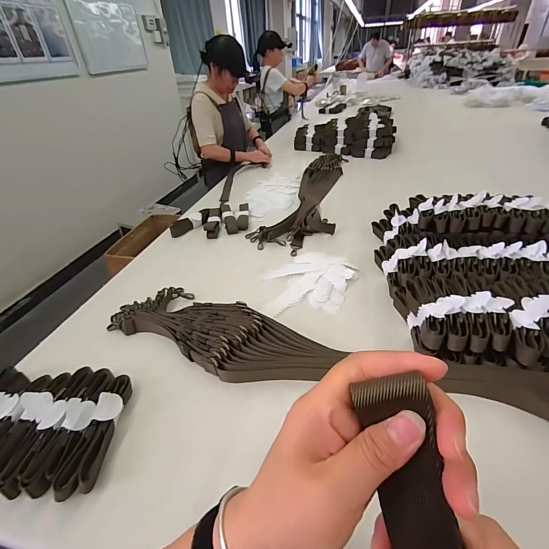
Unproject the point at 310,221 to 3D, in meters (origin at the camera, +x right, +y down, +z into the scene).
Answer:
(0.123, -0.183, 1.057)

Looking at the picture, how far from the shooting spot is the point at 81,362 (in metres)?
0.634

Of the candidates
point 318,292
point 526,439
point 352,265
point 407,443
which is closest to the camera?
point 407,443

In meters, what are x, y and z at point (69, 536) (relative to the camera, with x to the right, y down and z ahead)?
(-0.272, 0.347, 0.407)

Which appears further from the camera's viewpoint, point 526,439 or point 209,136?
point 209,136

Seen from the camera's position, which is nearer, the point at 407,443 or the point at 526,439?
the point at 407,443

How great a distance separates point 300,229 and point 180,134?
3.656ft

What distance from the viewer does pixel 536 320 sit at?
1.820 feet

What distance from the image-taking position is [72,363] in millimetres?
631

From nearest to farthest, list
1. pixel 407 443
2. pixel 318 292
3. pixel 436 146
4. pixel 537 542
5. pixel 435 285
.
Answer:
pixel 407 443 → pixel 537 542 → pixel 435 285 → pixel 318 292 → pixel 436 146

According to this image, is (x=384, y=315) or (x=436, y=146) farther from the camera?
(x=436, y=146)

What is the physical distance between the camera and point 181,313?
707 millimetres

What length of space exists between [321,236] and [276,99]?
205.2cm

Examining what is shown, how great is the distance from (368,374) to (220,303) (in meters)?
0.598

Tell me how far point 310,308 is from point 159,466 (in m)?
0.435

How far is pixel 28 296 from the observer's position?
6.658 ft

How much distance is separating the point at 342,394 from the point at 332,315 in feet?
1.890

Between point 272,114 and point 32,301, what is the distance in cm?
230.5

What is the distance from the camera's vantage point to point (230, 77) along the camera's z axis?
1522 mm

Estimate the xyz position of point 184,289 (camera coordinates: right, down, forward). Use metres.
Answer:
(-0.245, 0.042, 0.833)

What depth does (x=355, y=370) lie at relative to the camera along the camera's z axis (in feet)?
0.541

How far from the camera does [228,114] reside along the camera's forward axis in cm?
163.7

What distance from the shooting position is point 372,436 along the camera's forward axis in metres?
0.153
